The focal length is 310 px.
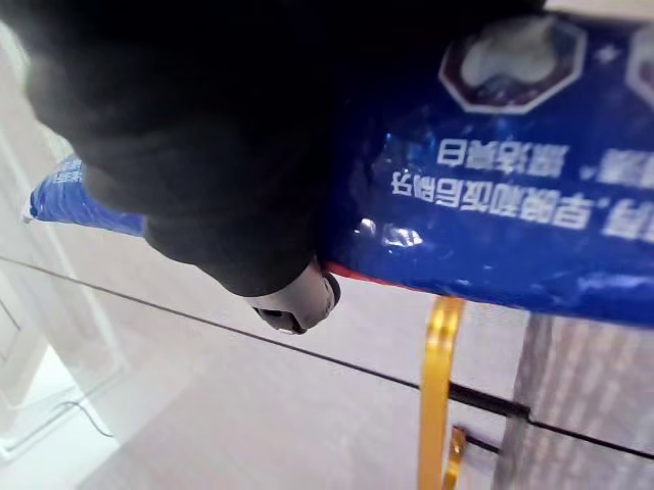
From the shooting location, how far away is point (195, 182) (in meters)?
0.054

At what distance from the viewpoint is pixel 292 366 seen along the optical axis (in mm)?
423

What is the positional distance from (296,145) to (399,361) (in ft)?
0.976

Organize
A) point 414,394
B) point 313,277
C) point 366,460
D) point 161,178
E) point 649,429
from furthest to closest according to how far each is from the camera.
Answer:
point 366,460, point 414,394, point 649,429, point 313,277, point 161,178

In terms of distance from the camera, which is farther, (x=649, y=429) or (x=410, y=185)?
(x=649, y=429)

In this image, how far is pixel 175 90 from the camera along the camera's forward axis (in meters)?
0.044

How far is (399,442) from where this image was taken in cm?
37.7

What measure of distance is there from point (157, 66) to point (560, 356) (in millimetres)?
294

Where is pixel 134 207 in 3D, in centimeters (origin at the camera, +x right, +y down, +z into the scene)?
(-3.6, -1.0, 6.0)

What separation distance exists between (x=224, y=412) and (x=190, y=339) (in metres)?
0.182

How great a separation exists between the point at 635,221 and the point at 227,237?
0.242 feet

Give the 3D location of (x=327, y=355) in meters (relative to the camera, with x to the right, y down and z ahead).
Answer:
(0.009, 0.119, 0.372)

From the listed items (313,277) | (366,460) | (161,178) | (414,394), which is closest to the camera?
(161,178)

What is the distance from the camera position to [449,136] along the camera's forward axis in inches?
2.38

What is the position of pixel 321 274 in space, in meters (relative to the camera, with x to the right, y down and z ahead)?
(0.000, 0.005, 0.089)

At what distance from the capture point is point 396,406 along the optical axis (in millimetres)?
349

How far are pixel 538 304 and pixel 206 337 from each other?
1.741 feet

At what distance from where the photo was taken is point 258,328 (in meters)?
0.431

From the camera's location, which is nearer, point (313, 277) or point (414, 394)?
point (313, 277)

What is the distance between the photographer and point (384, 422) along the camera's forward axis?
1.225 feet

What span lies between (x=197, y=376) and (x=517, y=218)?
657 mm

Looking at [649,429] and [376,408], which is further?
[376,408]

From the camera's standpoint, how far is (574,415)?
0.801 ft
